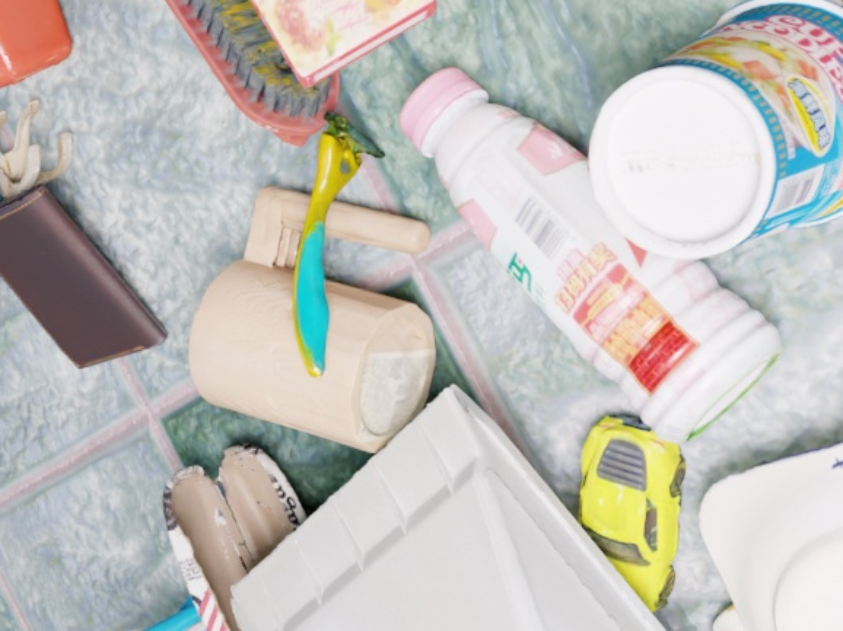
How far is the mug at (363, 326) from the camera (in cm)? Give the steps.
Opposite edges: (202, 294), (435, 365)
Actual span across the line of sight ≈ 12.8 cm
Apparent span = √((435 - 202)² + (365 - 294)²) = 244 px
Focal length ≈ 1340 px
Depth = focal length × actual span / apparent span = 1340 × 12.8 / 244 = 70.3 cm
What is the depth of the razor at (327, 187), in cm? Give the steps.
Opposite edges: (354, 130), (298, 348)
Actual span across the line of sight ≈ 11.1 cm
Apparent span = √((354 - 298)² + (348 - 130)²) = 225 px
Depth = focal length × actual span / apparent span = 1340 × 11.1 / 225 = 66.1 cm
